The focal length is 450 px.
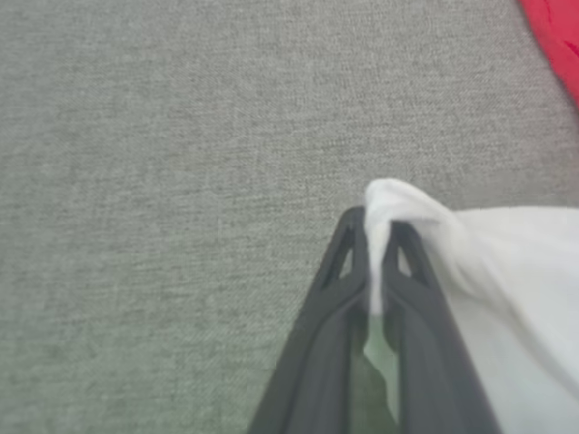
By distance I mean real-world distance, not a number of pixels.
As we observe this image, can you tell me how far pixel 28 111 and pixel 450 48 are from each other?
0.144 m

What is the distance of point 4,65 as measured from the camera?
179mm

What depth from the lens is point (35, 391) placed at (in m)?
0.118

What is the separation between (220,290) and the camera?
4.74 inches

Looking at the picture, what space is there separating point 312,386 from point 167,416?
0.191 ft

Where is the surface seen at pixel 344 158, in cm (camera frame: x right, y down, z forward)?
(1.6, -1.8, 13.3)

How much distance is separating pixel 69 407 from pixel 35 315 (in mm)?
26

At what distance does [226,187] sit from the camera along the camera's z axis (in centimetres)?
13.5

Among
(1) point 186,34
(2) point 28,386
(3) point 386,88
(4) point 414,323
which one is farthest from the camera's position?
(1) point 186,34

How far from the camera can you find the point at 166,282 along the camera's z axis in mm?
124

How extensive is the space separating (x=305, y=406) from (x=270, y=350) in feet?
0.164

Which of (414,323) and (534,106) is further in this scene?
(534,106)

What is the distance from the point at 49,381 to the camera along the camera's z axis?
118mm

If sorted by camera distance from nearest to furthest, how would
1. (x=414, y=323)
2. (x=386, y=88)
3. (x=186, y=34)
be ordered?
(x=414, y=323), (x=386, y=88), (x=186, y=34)

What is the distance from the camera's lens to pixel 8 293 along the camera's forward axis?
13.1 centimetres

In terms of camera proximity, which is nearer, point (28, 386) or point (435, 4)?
point (28, 386)

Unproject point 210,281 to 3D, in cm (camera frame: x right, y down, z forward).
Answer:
(-1.9, 1.6, 12.2)

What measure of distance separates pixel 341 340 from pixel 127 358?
0.220ft

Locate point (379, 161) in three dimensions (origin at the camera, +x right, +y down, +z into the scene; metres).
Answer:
(0.027, -0.017, 0.130)

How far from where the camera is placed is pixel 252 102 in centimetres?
15.0

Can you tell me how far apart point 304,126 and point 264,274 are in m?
0.049

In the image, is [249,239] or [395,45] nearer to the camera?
[249,239]

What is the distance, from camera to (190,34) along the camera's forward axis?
172 mm
